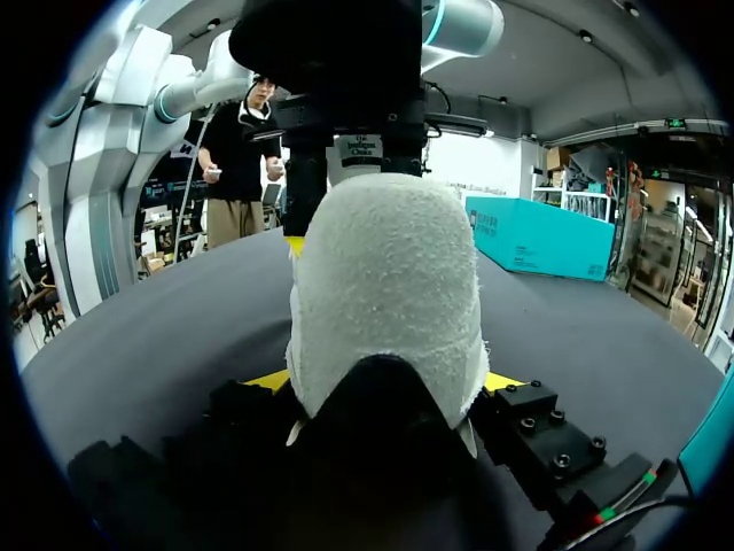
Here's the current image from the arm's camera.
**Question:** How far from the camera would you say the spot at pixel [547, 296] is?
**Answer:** 305 mm

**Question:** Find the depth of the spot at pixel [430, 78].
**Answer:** 3263 mm

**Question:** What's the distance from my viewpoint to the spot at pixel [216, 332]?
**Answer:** 176 mm

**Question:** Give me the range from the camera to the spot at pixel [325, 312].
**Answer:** 70 mm

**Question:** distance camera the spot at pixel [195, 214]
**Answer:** 3105 mm

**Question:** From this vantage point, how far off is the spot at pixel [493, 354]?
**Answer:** 179 mm

